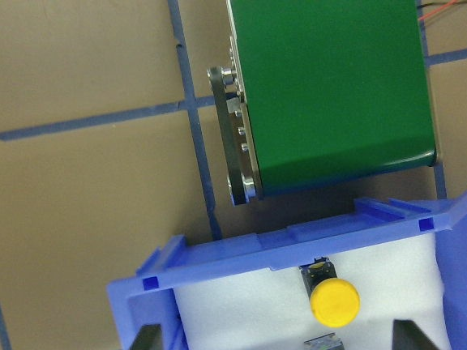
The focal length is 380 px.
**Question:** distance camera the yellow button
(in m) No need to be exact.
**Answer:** approx. 0.33 meters

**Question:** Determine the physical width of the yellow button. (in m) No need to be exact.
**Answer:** approx. 0.04 meters

